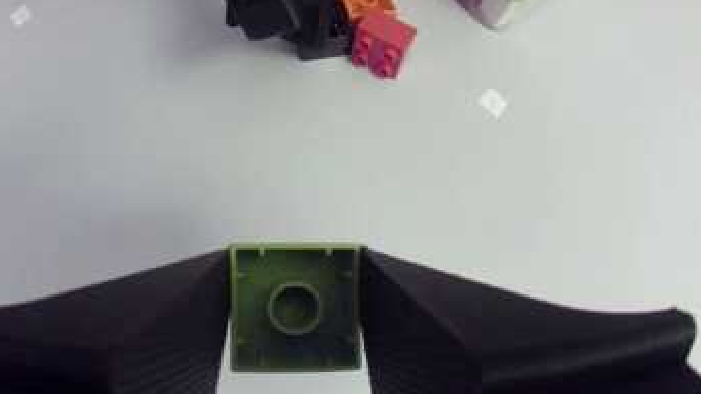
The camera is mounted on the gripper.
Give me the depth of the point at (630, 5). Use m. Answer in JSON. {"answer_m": 0.340}
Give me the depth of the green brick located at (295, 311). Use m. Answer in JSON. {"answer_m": 0.109}
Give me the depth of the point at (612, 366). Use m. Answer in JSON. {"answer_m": 0.040}
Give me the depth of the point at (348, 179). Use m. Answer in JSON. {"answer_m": 0.254}
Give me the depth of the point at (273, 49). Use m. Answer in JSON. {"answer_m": 0.276}
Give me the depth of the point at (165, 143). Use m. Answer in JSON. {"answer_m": 0.248}
